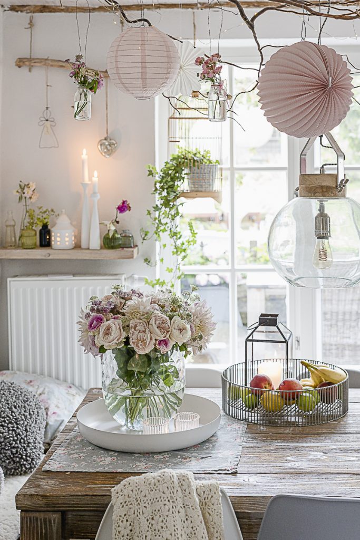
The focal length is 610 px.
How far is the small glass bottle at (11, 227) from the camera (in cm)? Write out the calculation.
Endpoints: (10, 211), (10, 247)
Physical size ≈ 19.1 cm
Size in the image = 247 - 211 = 36 px
Depth = focal length · physical size / size in the image = 610 · 19.1 / 36 = 323.6 cm
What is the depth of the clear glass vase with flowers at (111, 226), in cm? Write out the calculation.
Endpoints: (122, 200), (108, 249)
Physical size ≈ 26.0 cm
Size in the image = √((122 - 108)² + (249 - 200)²) = 51 px
Depth = focal length · physical size / size in the image = 610 · 26.0 / 51 = 311.0 cm
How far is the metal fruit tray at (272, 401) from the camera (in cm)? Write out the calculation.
Endpoints: (221, 392), (349, 392)
Physical size ≈ 39.7 cm
Size in the image = 349 - 221 = 128 px
Depth = focal length · physical size / size in the image = 610 · 39.7 / 128 = 189.2 cm
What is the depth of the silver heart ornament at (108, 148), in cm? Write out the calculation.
Endpoints: (100, 153), (114, 139)
Physical size ≈ 10.4 cm
Size in the image = √((114 - 100)² + (153 - 139)²) = 20 px
Depth = focal length · physical size / size in the image = 610 · 10.4 / 20 = 317.2 cm
